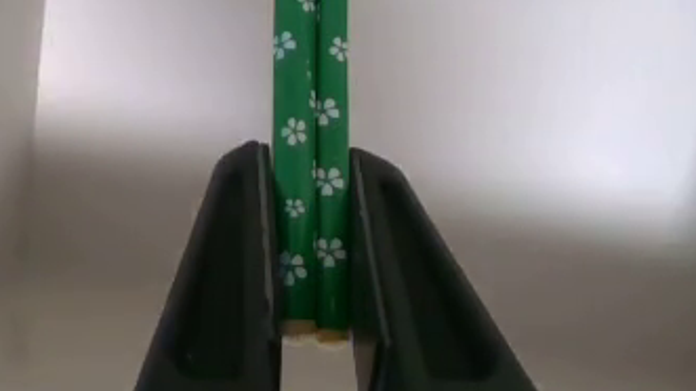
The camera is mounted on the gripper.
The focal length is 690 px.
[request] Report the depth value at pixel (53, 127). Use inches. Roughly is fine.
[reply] 12
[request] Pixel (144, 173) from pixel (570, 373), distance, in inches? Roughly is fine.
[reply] 9
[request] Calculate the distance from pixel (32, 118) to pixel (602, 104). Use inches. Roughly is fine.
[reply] 11
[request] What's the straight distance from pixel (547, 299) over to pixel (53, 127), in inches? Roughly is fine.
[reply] 10
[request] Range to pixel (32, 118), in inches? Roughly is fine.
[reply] 12
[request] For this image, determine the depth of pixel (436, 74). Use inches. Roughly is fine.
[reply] 13
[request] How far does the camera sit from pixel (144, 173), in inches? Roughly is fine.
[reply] 13
